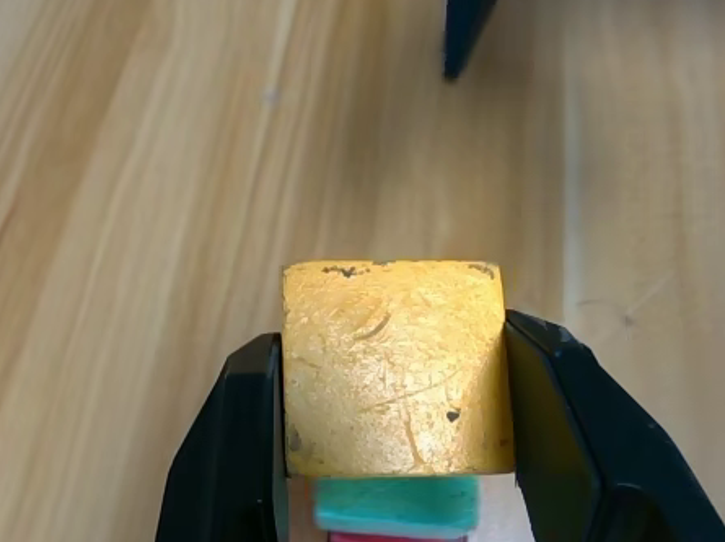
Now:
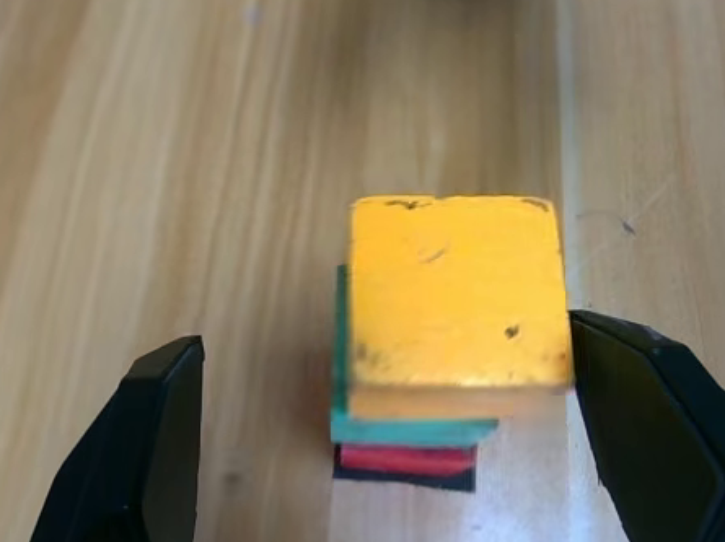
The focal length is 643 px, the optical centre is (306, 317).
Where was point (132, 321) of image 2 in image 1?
[141, 389]
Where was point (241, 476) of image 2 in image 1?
out of view
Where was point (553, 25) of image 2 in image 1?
[560, 116]
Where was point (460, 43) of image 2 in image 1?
[469, 131]
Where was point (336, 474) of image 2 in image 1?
out of view
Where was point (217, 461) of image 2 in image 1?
hidden
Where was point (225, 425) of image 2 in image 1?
hidden
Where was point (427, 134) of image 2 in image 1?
[434, 218]
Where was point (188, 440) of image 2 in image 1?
on the gripper
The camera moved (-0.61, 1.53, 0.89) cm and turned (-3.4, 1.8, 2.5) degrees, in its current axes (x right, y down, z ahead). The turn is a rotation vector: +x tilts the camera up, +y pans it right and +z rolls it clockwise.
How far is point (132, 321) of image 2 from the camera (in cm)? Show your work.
Match in image 1: (141, 389)
Lens distortion: small
With the camera's turn undone = (141, 389) rotated by (3.4, -1.8, -2.5) degrees = (123, 359)
Parallax in y = 359 − 321 = 38 px
Pixels from centre = 359 − 317 = 42 px
Depth = (focal length × move down − pixels from centre × move ahead) ÷ parallax = (643 × 1.53 − 42 × 0.89) ÷ 38 = (983.79 − 37.38) ÷ 38 = 946.41 ÷ 38 = 24.9 cm
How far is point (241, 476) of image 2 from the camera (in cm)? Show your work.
Match in image 1: out of view, so can't triangulate
Depth by eye ≈ 22.6 cm
